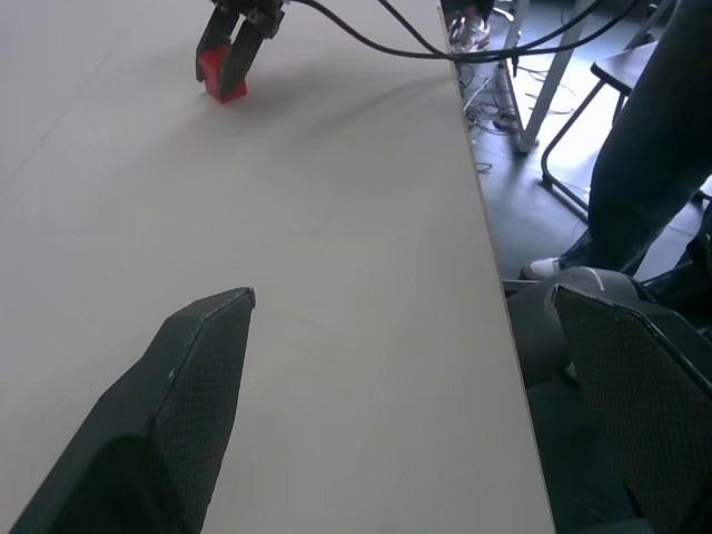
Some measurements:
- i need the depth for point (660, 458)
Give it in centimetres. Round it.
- Depth: 7 cm.
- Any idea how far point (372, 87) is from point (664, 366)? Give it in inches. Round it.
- The distance is about 16 in.
